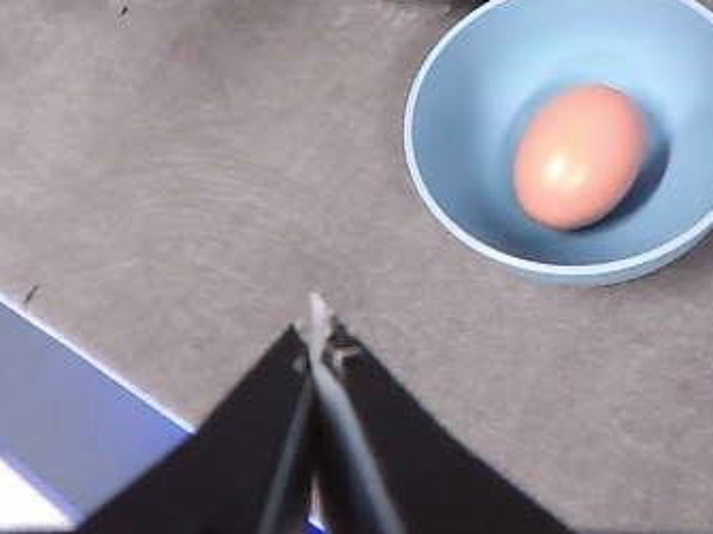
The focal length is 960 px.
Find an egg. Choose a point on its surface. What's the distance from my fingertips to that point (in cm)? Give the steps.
Where the fingertips would meet: pixel (318, 345), depth ≈ 13.4 cm
Egg: pixel (584, 147), depth ≈ 34.4 cm
Ahead = object depth − fingertip depth = 34.4 − 13.4 = 21.0 cm
Right of the fingertips ≈ 9.5 cm
Down from the fingertips ≈ -3.1 cm
Distance = √(ahead² + right² + down²) = √(21.0² + 9.5² + (-3.1)²) = 23.3 cm
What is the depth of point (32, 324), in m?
0.43
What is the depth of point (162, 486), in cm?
8.6
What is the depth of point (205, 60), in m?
0.47
